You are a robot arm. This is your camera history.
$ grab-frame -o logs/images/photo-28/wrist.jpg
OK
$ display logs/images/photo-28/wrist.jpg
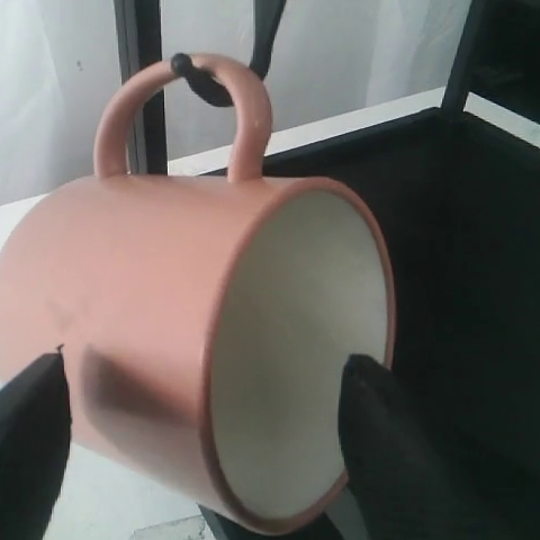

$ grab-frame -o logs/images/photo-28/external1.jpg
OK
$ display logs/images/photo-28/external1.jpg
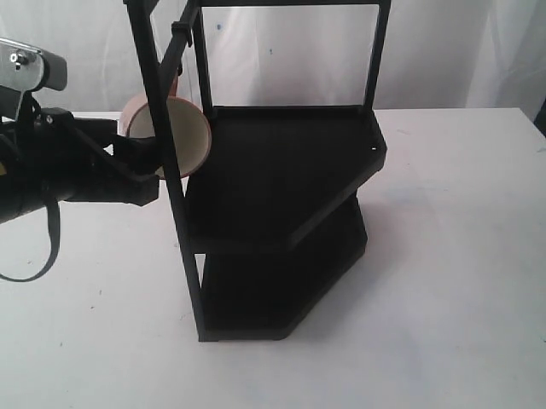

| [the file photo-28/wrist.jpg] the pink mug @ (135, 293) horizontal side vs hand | left |
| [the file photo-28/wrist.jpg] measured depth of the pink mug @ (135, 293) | 12.0 cm |
